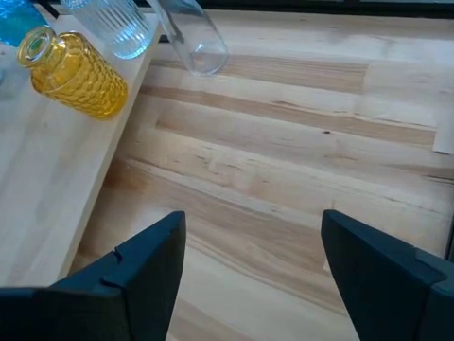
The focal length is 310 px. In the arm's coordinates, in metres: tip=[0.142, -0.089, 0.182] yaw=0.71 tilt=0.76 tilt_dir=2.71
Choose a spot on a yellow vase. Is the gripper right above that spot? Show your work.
Yellow vase: pixel (77, 80)
Where the gripper would land: (319, 254)
Offset right in the image ≈ -0.205 m
Offset up in the image ≈ 0.162 m
Image right, in the arm's axes = (cos(yaw), sin(yaw)) = (cos(0.71), sin(0.71)) = (0.758, 0.652)
Image up, in the arm's axes = (-sin(yaw), cos(yaw)) = (-0.652, 0.758)
Move = offset right × image right + offset up × image up = -0.205 × (0.758, 0.652) + 0.162 × (-0.652, 0.758) = (-0.261, -0.011) m
Target = tip + move = (0.142, -0.089) + (-0.261, -0.011) = (-0.119, -0.100) m
Length of the move = √((-0.261)² + (-0.011)²) = 0.261 m
Lined up (within 0.02 m)? 0.261 ≥ 0.02, so no
